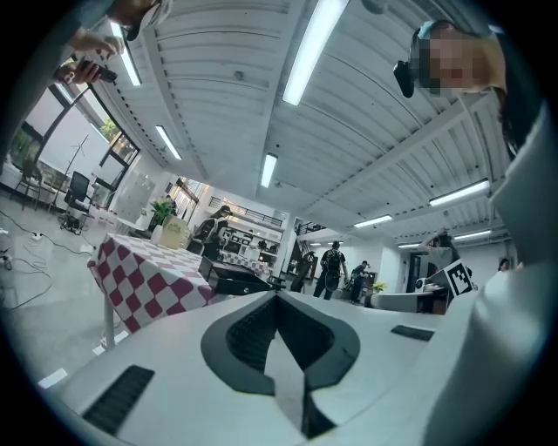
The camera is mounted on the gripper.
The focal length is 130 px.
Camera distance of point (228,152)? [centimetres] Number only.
282.7
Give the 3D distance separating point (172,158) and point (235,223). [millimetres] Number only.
3087
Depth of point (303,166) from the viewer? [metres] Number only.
2.721
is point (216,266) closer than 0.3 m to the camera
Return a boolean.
False
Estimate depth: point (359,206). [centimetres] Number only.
349.8
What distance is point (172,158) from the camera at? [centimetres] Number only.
336.1
